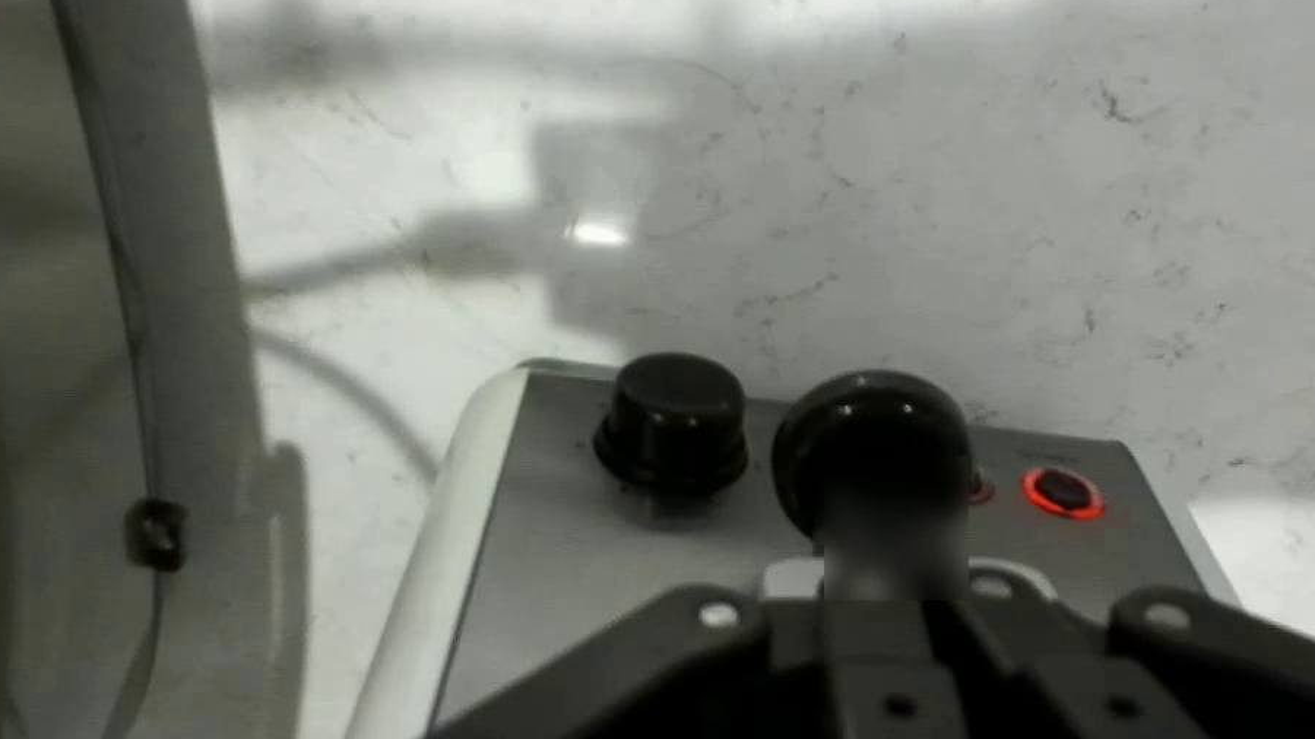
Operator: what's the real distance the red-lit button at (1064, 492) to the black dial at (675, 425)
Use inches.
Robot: 3.1in.
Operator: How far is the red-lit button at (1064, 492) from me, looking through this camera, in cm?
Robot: 21.0cm.
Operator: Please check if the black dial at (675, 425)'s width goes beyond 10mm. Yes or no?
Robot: Yes.
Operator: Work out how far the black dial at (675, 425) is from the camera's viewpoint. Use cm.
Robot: 19.0cm.
